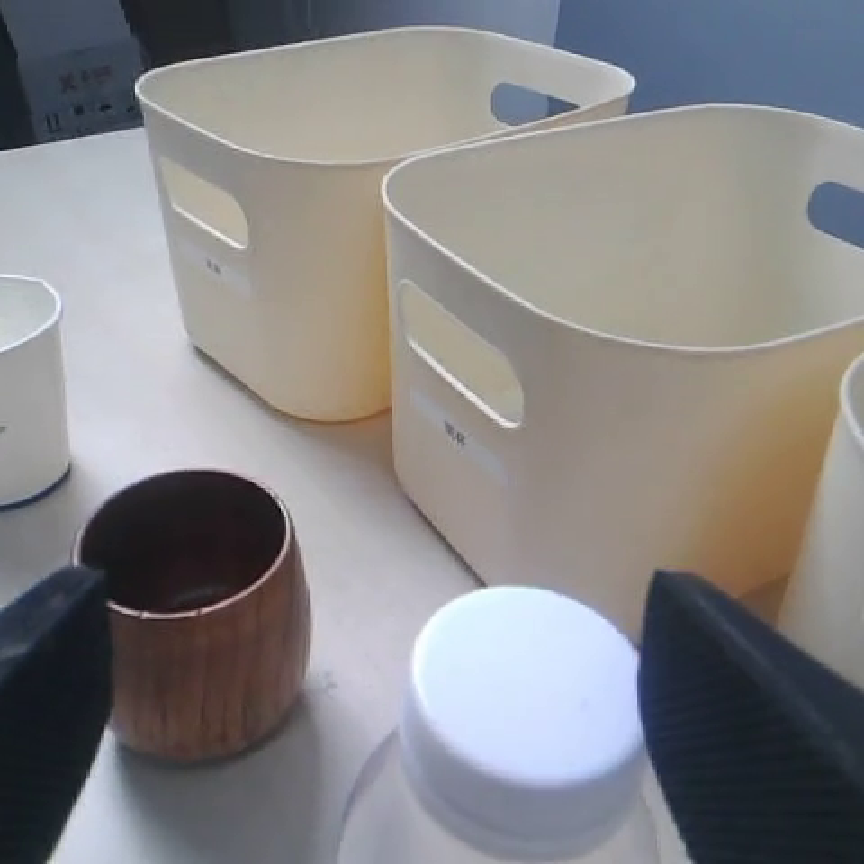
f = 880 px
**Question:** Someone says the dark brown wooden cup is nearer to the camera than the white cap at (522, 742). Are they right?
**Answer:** No

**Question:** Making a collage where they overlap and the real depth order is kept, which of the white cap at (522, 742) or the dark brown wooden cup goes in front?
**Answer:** The white cap

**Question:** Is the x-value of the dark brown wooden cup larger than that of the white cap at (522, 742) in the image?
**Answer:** No

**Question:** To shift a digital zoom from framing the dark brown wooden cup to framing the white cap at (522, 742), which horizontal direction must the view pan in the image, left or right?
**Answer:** Right

